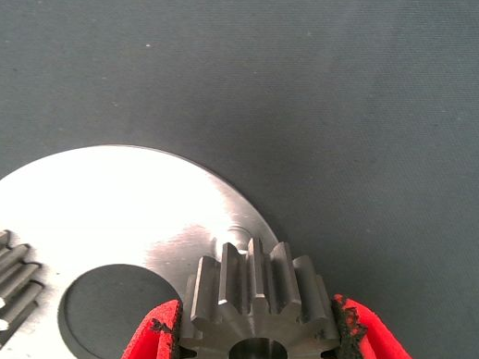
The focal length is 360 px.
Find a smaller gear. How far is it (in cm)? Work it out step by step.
Pixel: (257, 334)
Edge pixels: (191, 314), (337, 334)
Span in pixels = sqrt((337 - 191)^2 + (334 - 314)^2) = 147 px
True span: about 3.5 cm
Distance from the camera = focal length * true span / span in pixels = 360 * 3.5 / 147 = 8.6 cm
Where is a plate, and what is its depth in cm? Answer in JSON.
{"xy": [128, 211], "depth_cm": 13.1}
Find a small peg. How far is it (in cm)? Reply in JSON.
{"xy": [235, 234], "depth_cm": 13.2}
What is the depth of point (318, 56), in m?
0.133
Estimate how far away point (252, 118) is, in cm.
13.6
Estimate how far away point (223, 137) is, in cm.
13.6
